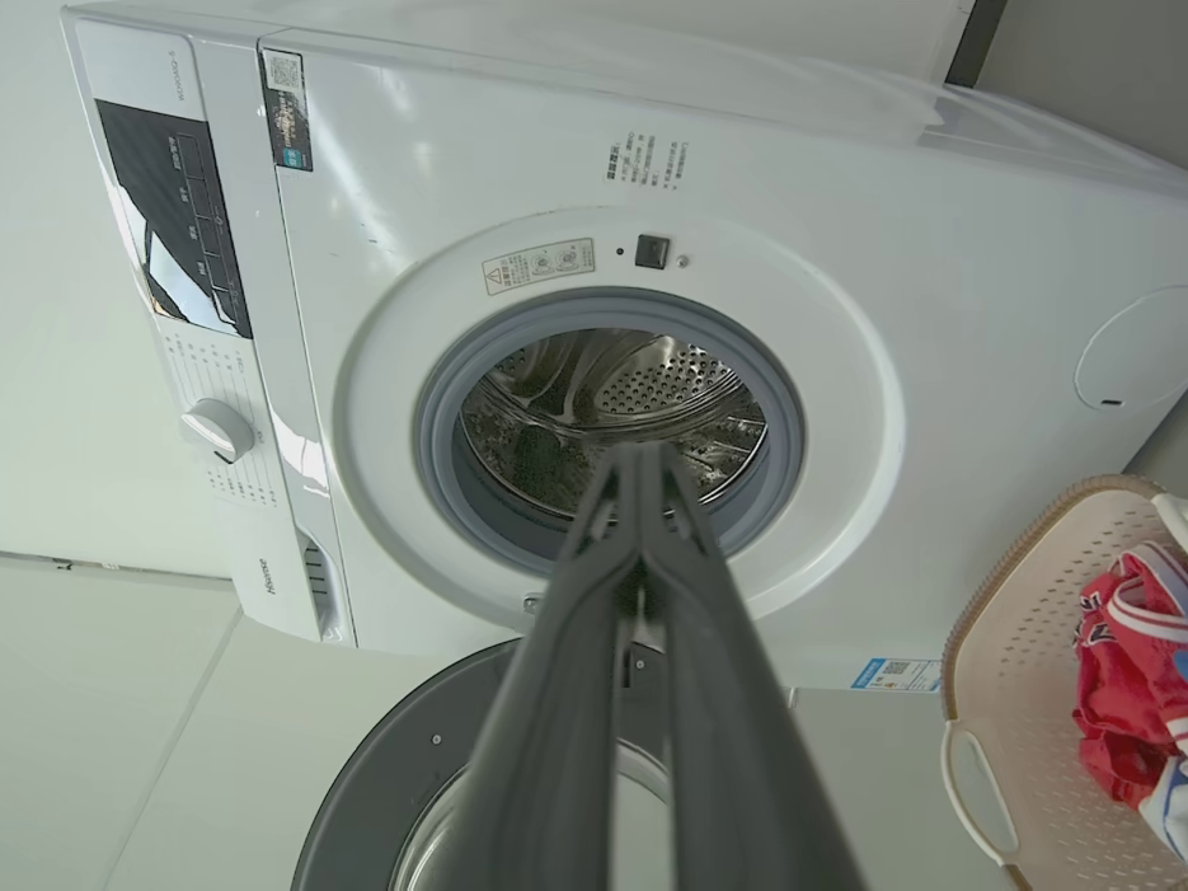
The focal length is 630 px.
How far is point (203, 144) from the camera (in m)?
0.387
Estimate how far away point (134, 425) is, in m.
1.272
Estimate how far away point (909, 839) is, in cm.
86.8
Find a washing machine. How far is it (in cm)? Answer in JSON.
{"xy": [526, 234], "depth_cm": 43.1}
